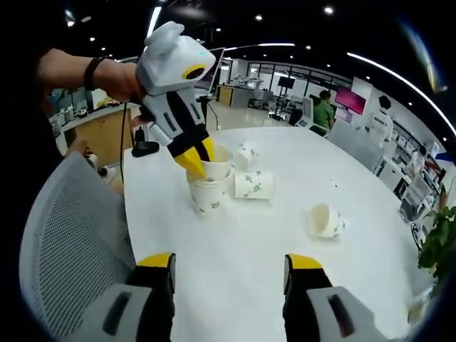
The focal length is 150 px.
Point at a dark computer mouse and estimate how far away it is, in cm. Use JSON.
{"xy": [143, 149], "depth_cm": 42.0}
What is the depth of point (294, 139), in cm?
72.5
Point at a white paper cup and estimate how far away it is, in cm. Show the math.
Pixel: (255, 184)
Edge pixels: (234, 185), (274, 185)
Size in pixels = 274 - 234 = 40 px
Real size ≈ 8.2 cm
Depth = focal length × real size / size in pixels = 150 × 8.2 / 40 = 30.8 cm
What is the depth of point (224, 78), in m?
5.088
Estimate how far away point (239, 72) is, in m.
4.876
